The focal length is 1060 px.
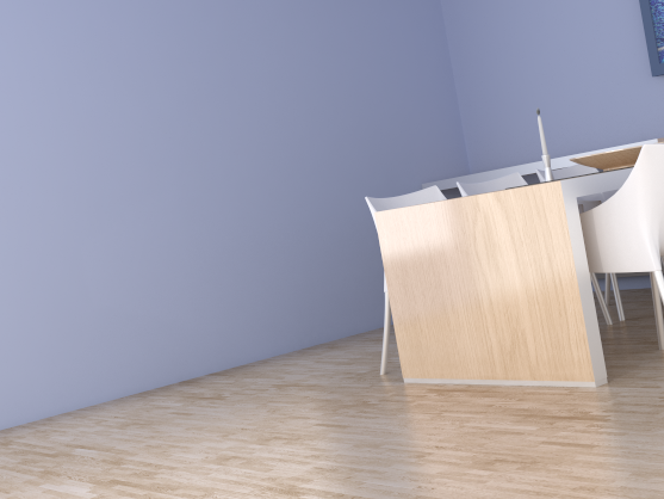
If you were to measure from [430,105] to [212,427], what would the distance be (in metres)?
3.46

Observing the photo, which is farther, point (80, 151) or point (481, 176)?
point (481, 176)

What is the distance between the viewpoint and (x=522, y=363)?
386 cm

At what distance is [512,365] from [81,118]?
2.74m

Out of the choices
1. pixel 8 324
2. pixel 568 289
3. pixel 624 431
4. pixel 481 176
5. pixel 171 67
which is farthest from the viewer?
pixel 481 176

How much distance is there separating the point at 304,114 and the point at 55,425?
7.94ft

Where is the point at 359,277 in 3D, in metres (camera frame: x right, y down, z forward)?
(0.17, 0.17, 6.50)

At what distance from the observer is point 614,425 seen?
3.04 m

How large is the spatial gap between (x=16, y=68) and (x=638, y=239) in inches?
128

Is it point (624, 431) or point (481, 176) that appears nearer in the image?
point (624, 431)

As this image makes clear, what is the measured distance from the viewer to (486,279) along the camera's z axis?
12.9ft

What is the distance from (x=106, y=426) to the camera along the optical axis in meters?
4.64

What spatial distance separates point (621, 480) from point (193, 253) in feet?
12.0

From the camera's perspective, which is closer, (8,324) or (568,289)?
(568,289)

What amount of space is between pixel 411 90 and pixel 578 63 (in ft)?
3.71

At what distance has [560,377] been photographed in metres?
3.73

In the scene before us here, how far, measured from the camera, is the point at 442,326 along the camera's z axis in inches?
164

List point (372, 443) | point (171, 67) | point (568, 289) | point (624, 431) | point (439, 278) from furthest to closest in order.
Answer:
point (171, 67) > point (439, 278) > point (568, 289) > point (372, 443) > point (624, 431)

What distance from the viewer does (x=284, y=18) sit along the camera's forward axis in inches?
249

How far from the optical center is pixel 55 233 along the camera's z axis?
5342 mm

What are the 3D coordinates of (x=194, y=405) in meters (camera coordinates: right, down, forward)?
(-0.62, 0.70, 4.81)

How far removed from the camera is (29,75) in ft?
17.5

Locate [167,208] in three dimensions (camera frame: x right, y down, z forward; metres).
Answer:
(-0.89, -0.22, 5.74)
